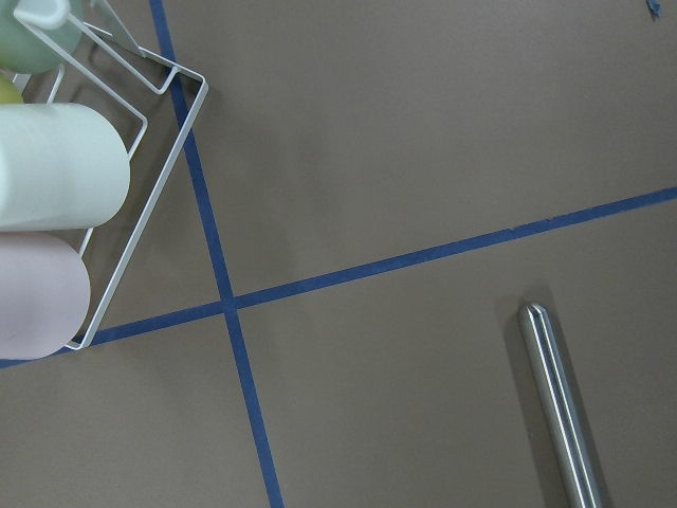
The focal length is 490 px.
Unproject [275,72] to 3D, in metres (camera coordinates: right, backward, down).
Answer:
(-0.050, -0.389, -0.146)

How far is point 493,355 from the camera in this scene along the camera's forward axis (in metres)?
0.390

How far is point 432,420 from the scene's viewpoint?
1.262ft

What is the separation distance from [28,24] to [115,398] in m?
0.258

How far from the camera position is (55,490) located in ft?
1.199

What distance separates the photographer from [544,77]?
40.2 cm

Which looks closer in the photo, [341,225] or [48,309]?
[48,309]

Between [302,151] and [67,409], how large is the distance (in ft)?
0.866

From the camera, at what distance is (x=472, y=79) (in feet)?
1.306

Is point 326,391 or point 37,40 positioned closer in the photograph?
point 37,40

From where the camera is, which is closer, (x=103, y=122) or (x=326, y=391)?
(x=103, y=122)

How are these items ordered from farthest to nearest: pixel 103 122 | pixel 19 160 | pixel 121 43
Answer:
pixel 121 43, pixel 103 122, pixel 19 160

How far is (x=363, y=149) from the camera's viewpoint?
39.0 centimetres

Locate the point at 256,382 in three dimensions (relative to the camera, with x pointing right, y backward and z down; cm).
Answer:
(-6.3, -37.8, 9.6)

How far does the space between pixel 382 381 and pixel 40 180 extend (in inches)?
10.50

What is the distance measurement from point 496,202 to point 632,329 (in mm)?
151

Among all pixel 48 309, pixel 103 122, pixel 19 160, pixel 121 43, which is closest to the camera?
pixel 19 160

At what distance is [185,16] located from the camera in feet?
1.267

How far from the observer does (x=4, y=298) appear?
23.2 centimetres

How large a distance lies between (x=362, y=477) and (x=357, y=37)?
0.346 metres

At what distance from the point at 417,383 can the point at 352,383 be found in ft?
0.166

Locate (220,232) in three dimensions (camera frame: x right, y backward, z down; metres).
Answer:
(-0.092, -0.381, -0.019)

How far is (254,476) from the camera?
375mm
